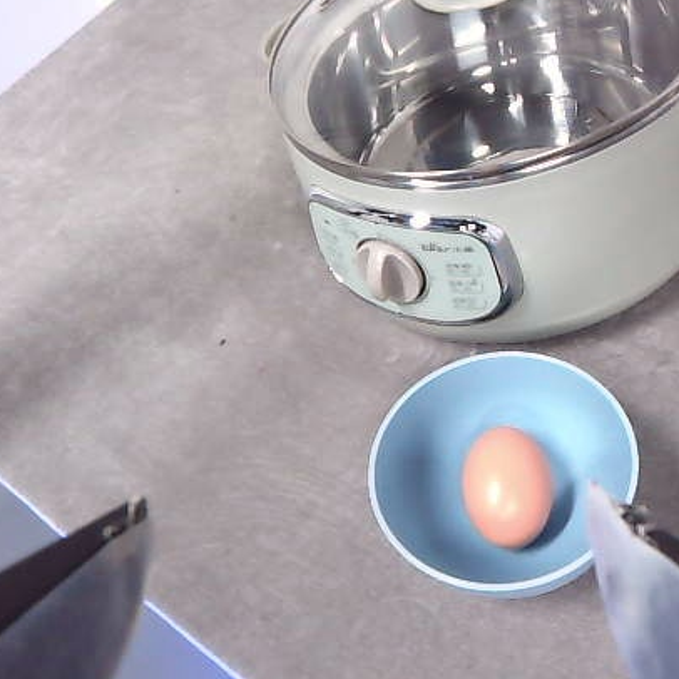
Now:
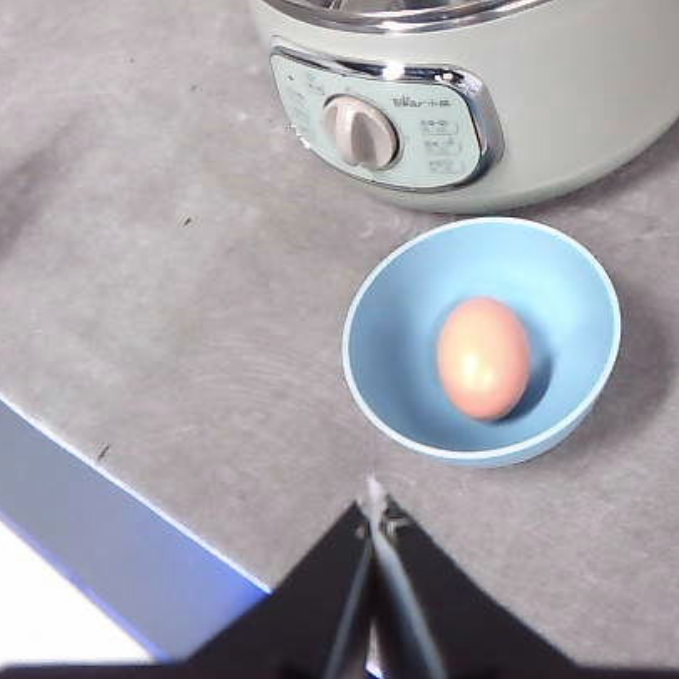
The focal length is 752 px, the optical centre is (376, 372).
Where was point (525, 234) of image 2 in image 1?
[545, 369]
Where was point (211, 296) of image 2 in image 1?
[242, 415]
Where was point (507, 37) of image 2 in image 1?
[528, 195]
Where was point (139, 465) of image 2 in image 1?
[165, 582]
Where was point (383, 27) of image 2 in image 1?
[413, 184]
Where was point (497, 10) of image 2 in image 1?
[519, 172]
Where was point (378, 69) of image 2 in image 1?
[406, 218]
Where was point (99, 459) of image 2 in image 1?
hidden
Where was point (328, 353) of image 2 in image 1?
[353, 474]
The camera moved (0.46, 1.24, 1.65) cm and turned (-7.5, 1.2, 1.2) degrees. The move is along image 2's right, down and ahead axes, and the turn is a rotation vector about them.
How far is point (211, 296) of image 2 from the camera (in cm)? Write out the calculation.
In image 1: (242, 415)
Lens distortion: small
Without the rotation = (242, 415) rotated by (7.5, -1.2, -1.2) degrees = (225, 319)
Shift in y = 319 - 296 = 23 px
Pixels from centre = 319 - 372 = -53 px
Depth = (focal length * move down - pixels from centre * move ahead) / shift = (752 * 1.24 - (-53) * 1.65) / 23 = (932.48 - (-87.45)) / 23 = 1019.93 / 23 = 44.3 cm
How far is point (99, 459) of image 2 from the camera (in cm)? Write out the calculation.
In image 1: hidden, so can't triangulate
Estimated depth ≈ 41.6 cm
